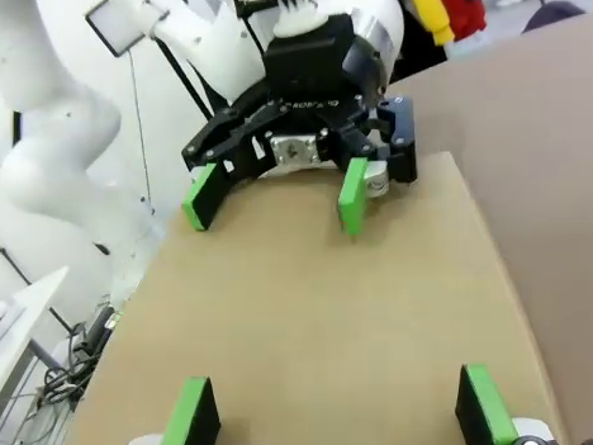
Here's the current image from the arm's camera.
Along the viewing direction, how far away is the point at x=292, y=45?
approximately 28.5cm
What depth does the camera see the point at x=470, y=241 at?
approximately 18.9cm
Find the depth of the point at x=8, y=431.
approximately 77.8cm
What's the depth of the point at x=365, y=434 in this frame?
approximately 13.0cm
Find the distance between the point at x=548, y=254 and the camera.
approximately 28.2cm
What depth would a depth sensor at the camera report for the point at x=299, y=290?
approximately 20.8cm
camera to the point at x=587, y=337 distance pls
approximately 21.8cm
